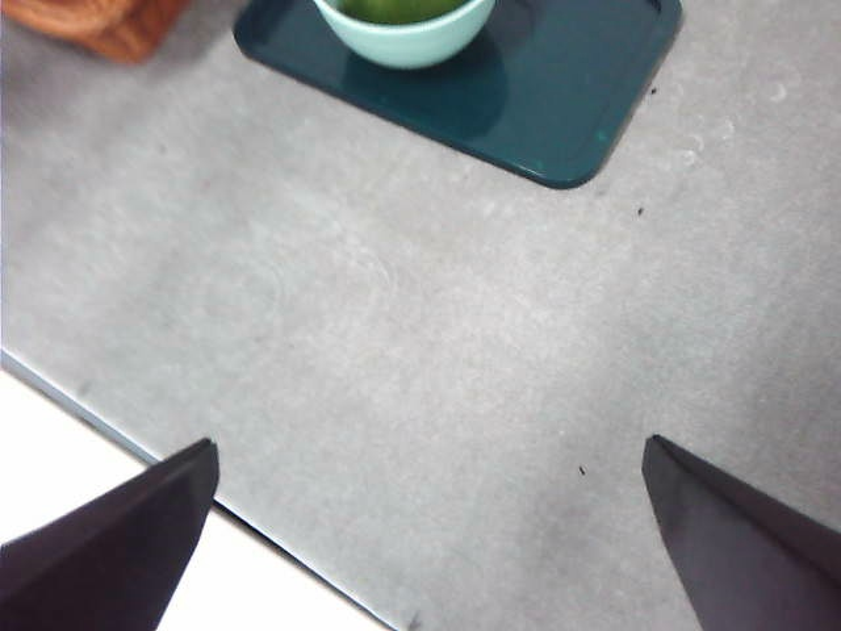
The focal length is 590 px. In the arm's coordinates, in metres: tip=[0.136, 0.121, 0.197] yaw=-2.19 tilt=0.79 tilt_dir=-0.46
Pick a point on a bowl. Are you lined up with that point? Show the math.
Bowl: at (405, 37)
Spot straight below the gripper: (488, 521)
Gap right in the picture ≈ -0.034 m
Gap up in the picture ≈ 0.249 m
Picture right, in the arm's axes = (cos(yaw), sin(yaw)) = (cos(-2.19), sin(-2.19)) = (-0.580, -0.814)
Picture up, in the arm's axes = (-sin(yaw), cos(yaw)) = (0.814, -0.580)
Move = gap right * picture right + gap up * picture up = -0.034 * (-0.580, -0.814) + 0.249 * (0.814, -0.580) = (0.222, -0.117) m
New position = tip + move = (0.136, 0.121) + (0.222, -0.117) = (0.358, 0.004) m
Length of the move = sqrt(0.222^2 + (-0.117)^2) = 0.251 m
Lined up (within 0.02 m)? 0.251 >= 0.02, so no
